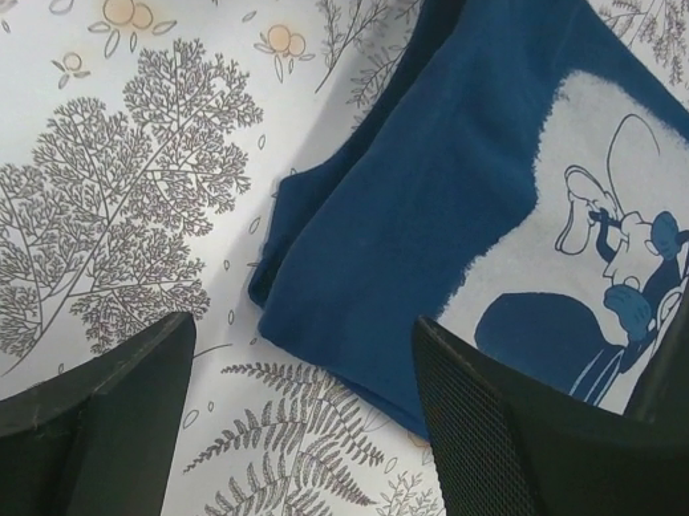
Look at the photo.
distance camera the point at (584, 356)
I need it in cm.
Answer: ~25 centimeters
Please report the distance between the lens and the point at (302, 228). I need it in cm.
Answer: ~21 centimeters
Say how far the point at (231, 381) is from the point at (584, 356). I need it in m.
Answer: ~0.16 meters
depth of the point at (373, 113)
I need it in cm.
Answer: ~23 centimeters
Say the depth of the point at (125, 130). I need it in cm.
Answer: ~18 centimeters
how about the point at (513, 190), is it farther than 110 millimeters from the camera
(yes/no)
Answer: yes
